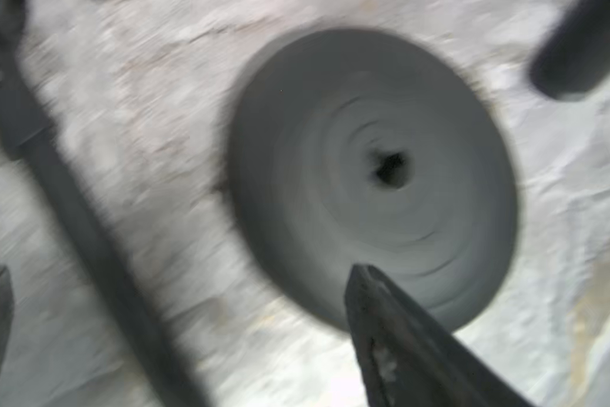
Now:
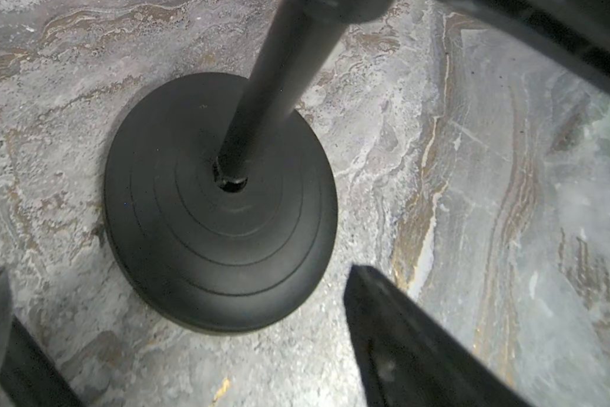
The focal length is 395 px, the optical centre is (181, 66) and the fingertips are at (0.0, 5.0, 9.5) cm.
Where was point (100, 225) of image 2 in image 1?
[223, 181]
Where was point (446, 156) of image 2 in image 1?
out of view
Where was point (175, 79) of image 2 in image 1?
[322, 28]
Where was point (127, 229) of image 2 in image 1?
[251, 192]
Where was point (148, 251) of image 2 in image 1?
[272, 222]
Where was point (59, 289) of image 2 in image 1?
[172, 240]
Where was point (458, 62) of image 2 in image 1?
out of view
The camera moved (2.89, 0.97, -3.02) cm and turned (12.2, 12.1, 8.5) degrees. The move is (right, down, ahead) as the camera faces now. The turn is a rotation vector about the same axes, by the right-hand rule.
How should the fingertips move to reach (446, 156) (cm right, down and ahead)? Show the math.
Match in image 1: out of view, so can't triangulate
Depth ≈ 22.4 cm
Right of the camera ≈ 15.1 cm
Down from the camera ≈ 4.8 cm
Offset = (right, down, depth) - fingertips = (15.1, 4.8, 22.4) - (0.0, 5.0, 9.5) = (15.1, -0.2, 12.9) cm
Between the fingers? no
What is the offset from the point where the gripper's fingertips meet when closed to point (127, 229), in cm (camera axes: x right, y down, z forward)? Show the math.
Match in image 1: (251, 192)
Lens distortion: small
Without the rotation = (251, 192) rotated by (-12.2, -12.1, -8.5) degrees = (195, 282)
Shift in x = 195 - 127 = 68 px
Pixels from centre = 195 - 181 = 14 px
Depth = (focal length · move right - pixels from centre · move ahead) / shift = (395 · 2.89 - 14 · (-3.02)) / 68 = (1141.55 - (-42.28)) / 68 = 1183.83 / 68 = 17.4 cm
Right of the camera ≈ -2.4 cm
Down from the camera ≈ 6.8 cm
Offset = (right, down, depth) - fingertips = (-2.4, 6.8, 17.4) - (0.0, 5.0, 9.5) = (-2.4, 1.8, 7.9) cm
Between the fingers? no
